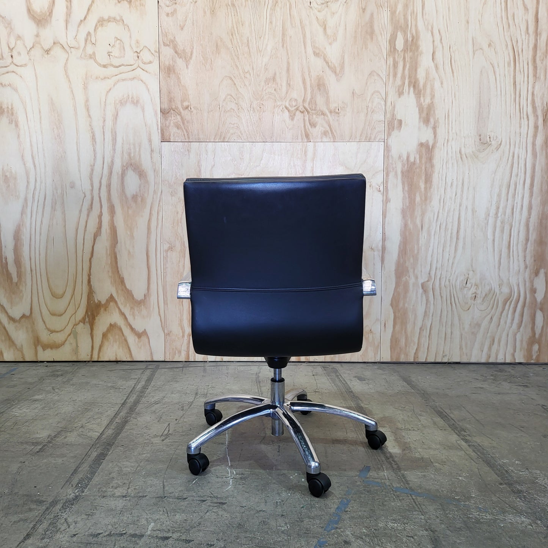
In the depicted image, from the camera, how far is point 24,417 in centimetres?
210

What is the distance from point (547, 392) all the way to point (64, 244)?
2.57 metres

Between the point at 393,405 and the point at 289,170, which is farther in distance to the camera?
the point at 289,170

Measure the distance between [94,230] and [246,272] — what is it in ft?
5.19

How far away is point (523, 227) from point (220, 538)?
2267mm

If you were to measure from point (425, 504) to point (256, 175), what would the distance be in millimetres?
1829

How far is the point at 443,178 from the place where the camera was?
274 cm

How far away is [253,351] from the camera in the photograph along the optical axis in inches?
61.2

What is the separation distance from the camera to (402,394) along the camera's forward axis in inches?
93.5

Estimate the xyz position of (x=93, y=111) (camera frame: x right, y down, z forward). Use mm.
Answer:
(-956, -861, 2707)

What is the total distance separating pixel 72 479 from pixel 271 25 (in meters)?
2.28

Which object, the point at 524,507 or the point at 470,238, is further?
the point at 470,238

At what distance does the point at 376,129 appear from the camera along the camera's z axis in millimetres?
2713

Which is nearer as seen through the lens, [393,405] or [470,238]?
[393,405]

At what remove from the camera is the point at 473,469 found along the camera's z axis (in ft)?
5.47

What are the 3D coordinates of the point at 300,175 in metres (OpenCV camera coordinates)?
(0.14, -0.53, 2.76)

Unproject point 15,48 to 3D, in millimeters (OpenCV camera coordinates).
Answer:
(-1348, -1175, 2668)

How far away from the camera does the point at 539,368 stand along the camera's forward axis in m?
2.79

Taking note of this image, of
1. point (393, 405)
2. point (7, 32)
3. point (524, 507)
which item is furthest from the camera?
point (7, 32)

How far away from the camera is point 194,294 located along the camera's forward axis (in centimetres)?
154

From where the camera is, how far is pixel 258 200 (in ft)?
4.64

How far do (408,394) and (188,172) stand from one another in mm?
1590

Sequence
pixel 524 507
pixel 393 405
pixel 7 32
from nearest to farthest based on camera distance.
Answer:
1. pixel 524 507
2. pixel 393 405
3. pixel 7 32
